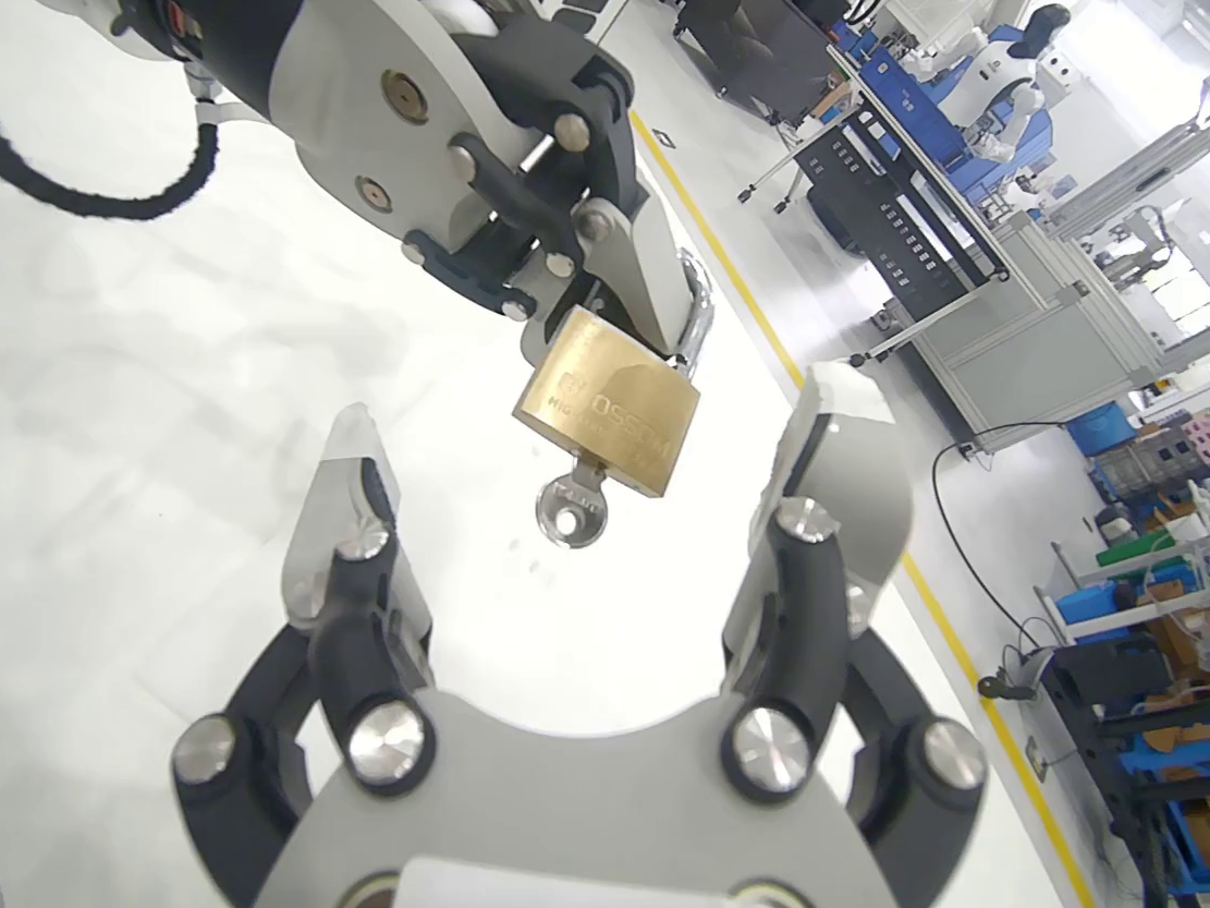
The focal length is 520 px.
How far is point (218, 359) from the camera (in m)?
0.272
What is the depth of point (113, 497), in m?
0.219
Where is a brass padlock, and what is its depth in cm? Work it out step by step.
Pixel: (601, 398)
Endpoints: (543, 361), (681, 444)
Apparent size = √((681 - 543)² + (444 - 361)²) = 161 px
Actual size ≈ 4.3 cm
Distance from the camera = focal length · actual size / apparent size = 520 · 4.3 / 161 = 13.9 cm
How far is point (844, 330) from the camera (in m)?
2.662
